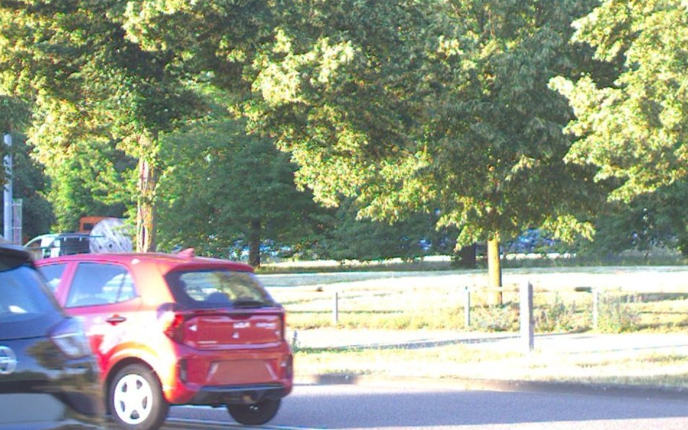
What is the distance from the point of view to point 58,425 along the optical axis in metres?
9.39

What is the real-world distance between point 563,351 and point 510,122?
260 inches

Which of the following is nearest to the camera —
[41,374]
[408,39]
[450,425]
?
[41,374]

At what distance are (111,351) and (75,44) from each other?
23.4 metres

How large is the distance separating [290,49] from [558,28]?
26.8 ft

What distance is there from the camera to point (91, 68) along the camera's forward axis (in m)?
34.4

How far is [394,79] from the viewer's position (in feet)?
112

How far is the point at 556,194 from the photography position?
4070 centimetres

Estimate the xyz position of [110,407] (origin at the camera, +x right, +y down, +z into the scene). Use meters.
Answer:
(-0.90, 0.74, 9.61)

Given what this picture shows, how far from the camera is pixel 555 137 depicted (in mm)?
38164

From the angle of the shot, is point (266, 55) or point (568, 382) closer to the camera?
point (568, 382)

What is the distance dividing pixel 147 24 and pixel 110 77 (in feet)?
11.4

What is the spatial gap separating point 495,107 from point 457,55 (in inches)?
221

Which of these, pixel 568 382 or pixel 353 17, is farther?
pixel 353 17

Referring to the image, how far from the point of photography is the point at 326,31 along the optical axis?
32484 millimetres

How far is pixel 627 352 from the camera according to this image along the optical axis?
1250 inches

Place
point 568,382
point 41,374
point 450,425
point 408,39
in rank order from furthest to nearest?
point 408,39, point 568,382, point 450,425, point 41,374

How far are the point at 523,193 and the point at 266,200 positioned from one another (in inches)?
1542

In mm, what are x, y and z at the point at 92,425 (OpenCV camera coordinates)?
(-949, 792, 9456)

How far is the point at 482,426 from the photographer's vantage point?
2148 cm

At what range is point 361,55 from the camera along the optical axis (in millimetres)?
32080

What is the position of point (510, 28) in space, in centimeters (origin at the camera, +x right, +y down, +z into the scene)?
(254, -284, 3829)

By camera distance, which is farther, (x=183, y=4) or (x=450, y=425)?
(x=183, y=4)
